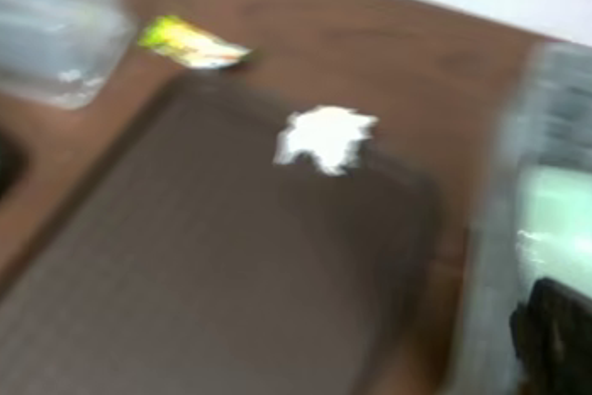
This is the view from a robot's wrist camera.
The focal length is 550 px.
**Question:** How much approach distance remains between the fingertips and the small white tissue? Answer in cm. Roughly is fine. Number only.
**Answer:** 39

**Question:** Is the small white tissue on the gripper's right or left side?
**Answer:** right

